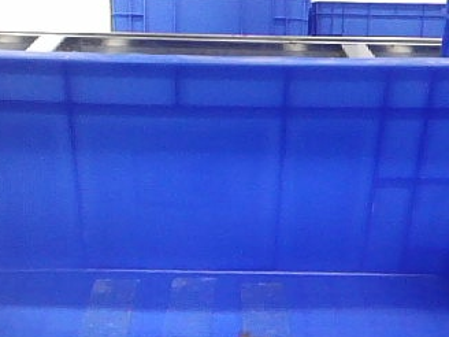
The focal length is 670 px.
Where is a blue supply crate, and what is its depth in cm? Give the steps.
Pixel: (147, 2)
Opposite edges: (112, 2), (309, 7)
Span in the image = √((309 − 112)² + (7 − 2)²) = 197 px
True span ≈ 36.0 cm
Distance from the camera = focal length × true span / span in the image = 670 × 36.0 / 197 = 122.4 cm
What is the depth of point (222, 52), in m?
0.981
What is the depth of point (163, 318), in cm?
43.4
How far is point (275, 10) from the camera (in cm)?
123.6
